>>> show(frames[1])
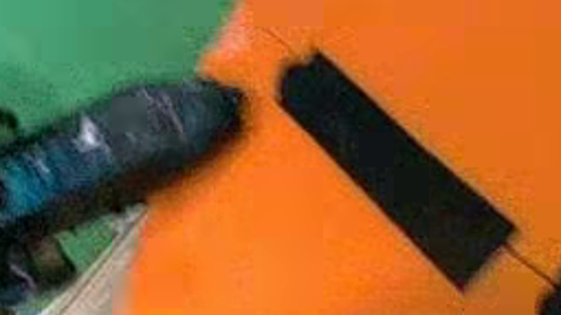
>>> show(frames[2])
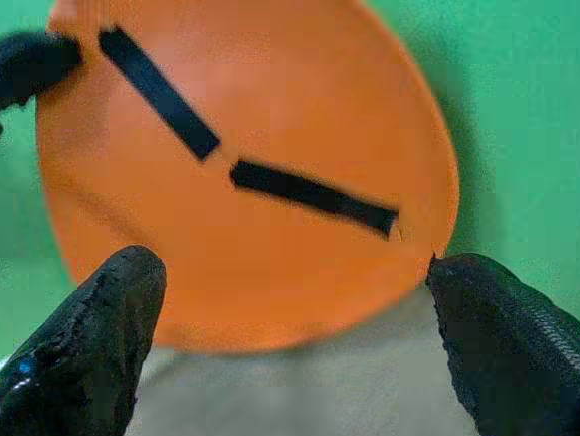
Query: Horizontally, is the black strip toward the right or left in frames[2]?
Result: left
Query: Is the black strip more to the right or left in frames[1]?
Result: right
